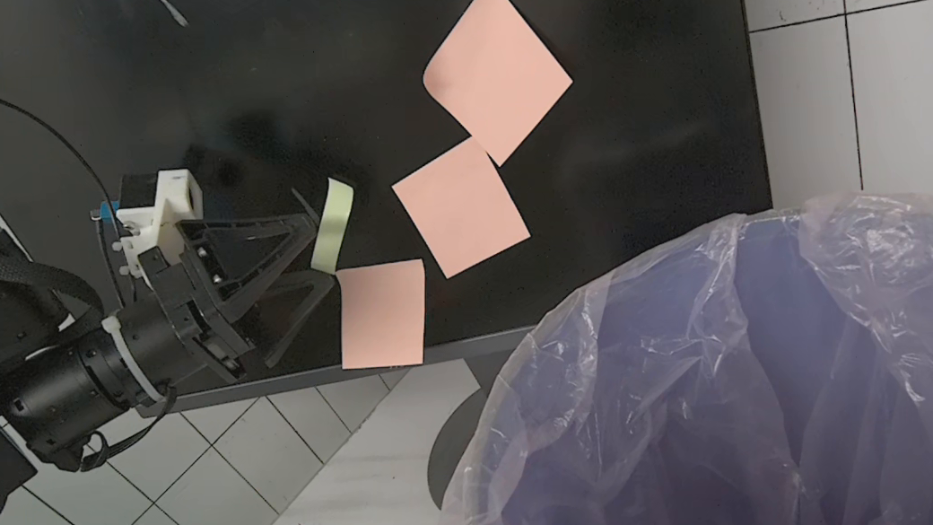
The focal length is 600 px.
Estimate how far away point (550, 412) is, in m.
0.301
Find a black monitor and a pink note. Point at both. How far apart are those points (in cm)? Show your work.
Black monitor: at (217, 21), depth ≈ 40.8 cm
Pink note: at (498, 78), depth ≈ 38.8 cm
Gap in the image plane ≈ 19.6 cm
Depth gap = 40.8 - 38.8 = 2.0 cm
Distance = √(gap in the image plane² + depth gap²) = √(19.6² + 2.0²) = 19.7 cm
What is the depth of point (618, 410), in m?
0.325
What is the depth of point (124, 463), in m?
0.668
